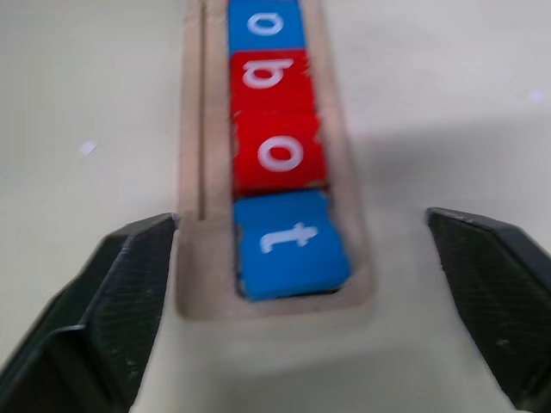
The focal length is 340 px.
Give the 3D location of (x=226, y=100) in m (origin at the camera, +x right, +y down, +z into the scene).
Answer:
(-0.018, -0.043, 0.137)

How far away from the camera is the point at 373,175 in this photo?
127 mm

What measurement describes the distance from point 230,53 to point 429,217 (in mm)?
97

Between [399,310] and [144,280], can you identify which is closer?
[144,280]

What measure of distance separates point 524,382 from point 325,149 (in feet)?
0.298

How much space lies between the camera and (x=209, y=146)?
12.8cm

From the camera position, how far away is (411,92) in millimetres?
148

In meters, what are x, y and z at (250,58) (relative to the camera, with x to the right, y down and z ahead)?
(-0.008, -0.058, 0.133)

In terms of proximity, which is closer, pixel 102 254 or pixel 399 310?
pixel 102 254

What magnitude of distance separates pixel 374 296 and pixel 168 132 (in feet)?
0.313

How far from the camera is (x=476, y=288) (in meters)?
0.077

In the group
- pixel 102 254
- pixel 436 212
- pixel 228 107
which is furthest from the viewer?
pixel 228 107

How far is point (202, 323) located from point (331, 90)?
104 millimetres

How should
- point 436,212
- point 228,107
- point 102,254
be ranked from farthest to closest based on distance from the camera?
point 228,107 → point 436,212 → point 102,254

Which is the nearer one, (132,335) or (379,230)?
(132,335)

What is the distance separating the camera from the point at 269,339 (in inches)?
4.02

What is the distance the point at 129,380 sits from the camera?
0.219ft

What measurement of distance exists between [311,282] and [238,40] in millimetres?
101

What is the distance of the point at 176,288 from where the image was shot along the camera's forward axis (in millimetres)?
106

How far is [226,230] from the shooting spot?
4.52 inches

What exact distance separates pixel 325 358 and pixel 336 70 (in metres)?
0.116

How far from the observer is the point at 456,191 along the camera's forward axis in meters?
0.128

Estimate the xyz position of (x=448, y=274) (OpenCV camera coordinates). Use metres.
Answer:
(0.047, 0.018, 0.089)
